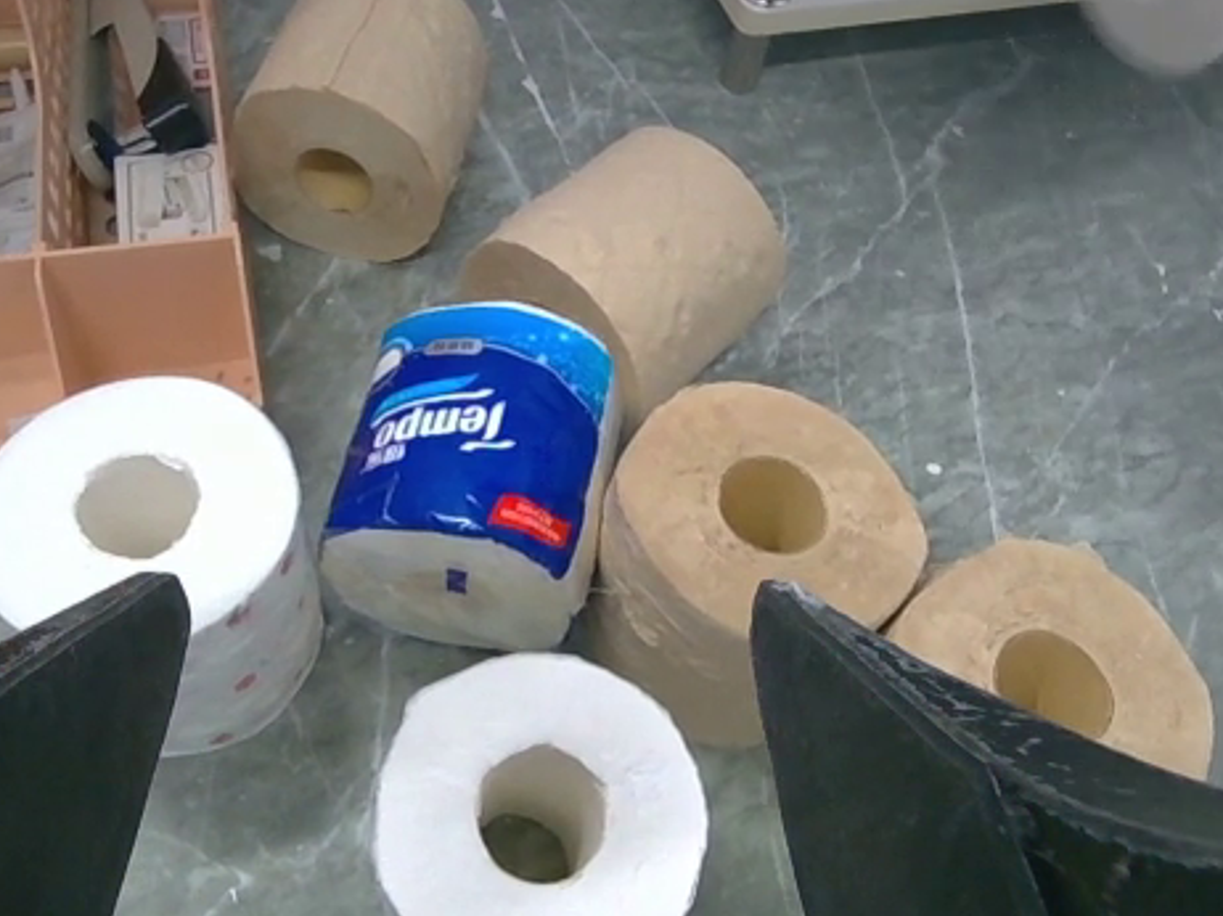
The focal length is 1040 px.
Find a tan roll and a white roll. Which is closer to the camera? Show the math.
Tan roll: pixel (358, 109), depth ≈ 47.4 cm
White roll: pixel (133, 477), depth ≈ 36.1 cm
Comparison: 36.1 < 47.4
Closer to the camera: white roll
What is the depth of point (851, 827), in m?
0.113
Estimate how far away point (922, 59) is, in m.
0.691
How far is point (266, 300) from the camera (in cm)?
54.1
